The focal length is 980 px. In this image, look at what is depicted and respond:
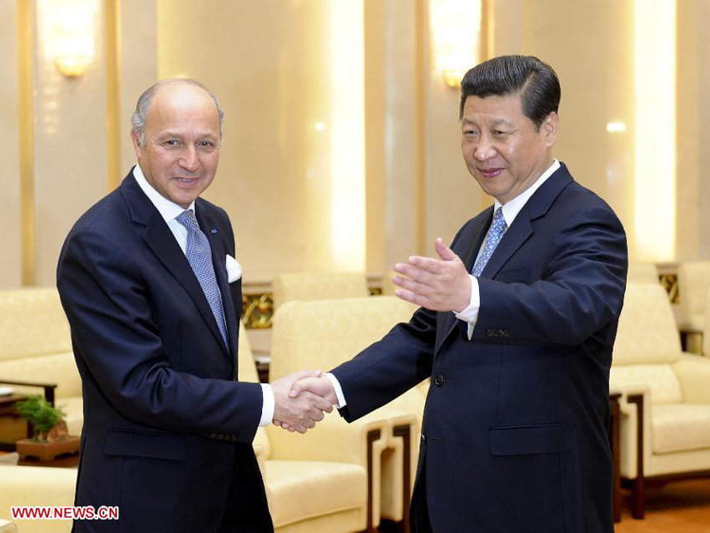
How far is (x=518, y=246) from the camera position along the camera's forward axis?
2.28 m

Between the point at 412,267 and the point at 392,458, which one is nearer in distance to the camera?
the point at 412,267

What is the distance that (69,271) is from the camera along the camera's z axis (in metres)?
2.21

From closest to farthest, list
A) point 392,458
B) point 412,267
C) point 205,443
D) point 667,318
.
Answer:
point 412,267
point 205,443
point 392,458
point 667,318

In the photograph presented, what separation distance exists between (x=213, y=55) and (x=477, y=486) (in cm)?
576

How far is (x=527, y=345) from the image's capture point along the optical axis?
217 centimetres

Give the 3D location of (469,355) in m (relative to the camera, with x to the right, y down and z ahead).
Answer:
(0.27, 0.21, 2.29)

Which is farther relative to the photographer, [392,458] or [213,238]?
[392,458]

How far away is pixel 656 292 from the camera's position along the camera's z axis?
6043 mm

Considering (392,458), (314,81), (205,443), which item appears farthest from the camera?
(314,81)

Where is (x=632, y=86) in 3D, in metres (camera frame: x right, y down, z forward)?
(2.54, -1.65, 9.01)

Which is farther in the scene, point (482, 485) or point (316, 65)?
point (316, 65)

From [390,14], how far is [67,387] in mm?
3781

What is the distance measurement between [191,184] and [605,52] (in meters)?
7.26

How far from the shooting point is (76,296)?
219 cm

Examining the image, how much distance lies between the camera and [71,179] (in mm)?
6480

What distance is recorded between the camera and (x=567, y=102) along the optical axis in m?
8.75

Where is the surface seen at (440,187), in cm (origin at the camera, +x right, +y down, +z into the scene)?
(68, -63, 784)

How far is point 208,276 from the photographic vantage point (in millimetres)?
2386

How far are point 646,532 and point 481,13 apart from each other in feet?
15.0

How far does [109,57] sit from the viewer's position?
21.9 ft

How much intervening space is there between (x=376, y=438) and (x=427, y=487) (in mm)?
2078

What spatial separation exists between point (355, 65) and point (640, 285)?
316 cm
